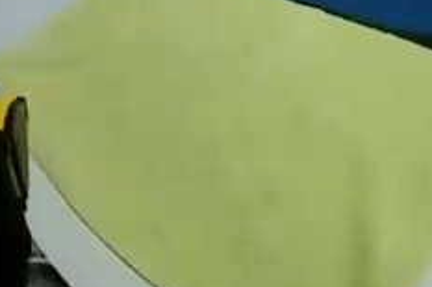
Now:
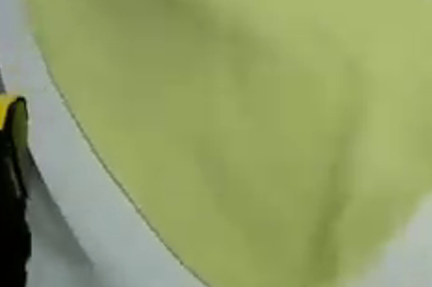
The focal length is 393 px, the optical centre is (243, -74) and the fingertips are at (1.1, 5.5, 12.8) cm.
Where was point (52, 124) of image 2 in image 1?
[59, 222]
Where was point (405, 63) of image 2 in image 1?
[397, 133]
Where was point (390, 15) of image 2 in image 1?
[377, 89]
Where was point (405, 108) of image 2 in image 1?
[405, 171]
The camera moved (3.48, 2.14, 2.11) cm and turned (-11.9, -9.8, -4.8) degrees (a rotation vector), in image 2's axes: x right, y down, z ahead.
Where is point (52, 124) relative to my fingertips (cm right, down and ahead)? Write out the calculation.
In image 1: (59, 222)
Lens distortion: too large to triangulate
Depth by eye ≈ 20.1 cm
Right of the camera ≈ -11.9 cm
Down from the camera ≈ 12.4 cm
Offset = (right, down, depth) − fingertips = (-11.9, 12.4, 20.1) − (1.1, 5.5, 12.8) = (-13.0, 6.9, 7.3) cm
Is that point where the fingertips would close? no
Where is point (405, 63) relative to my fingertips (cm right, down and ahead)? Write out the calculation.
In image 1: (397, 133)
Lens distortion: too large to triangulate
Depth by eye ≈ 19.0 cm
Right of the camera ≈ 8.7 cm
Down from the camera ≈ 7.4 cm
Offset = (right, down, depth) − fingertips = (8.7, 7.4, 19.0) − (1.1, 5.5, 12.8) = (7.6, 1.9, 6.2) cm
Is that point where the fingertips would close? no
